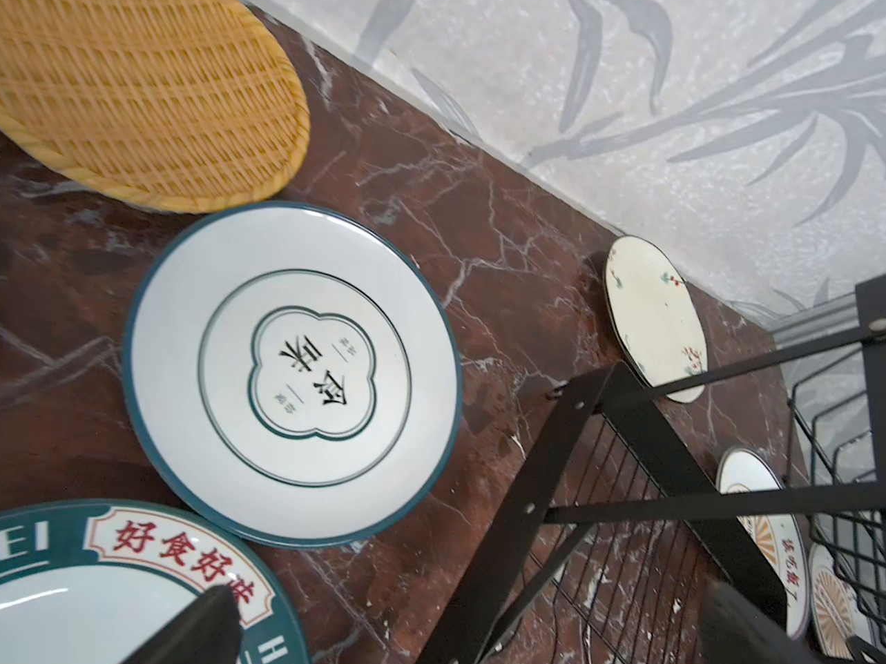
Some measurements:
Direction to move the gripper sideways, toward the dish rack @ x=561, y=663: right.
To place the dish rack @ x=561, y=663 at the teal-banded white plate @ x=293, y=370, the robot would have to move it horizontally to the left in the image.
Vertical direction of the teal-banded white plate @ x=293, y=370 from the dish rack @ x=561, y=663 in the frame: up
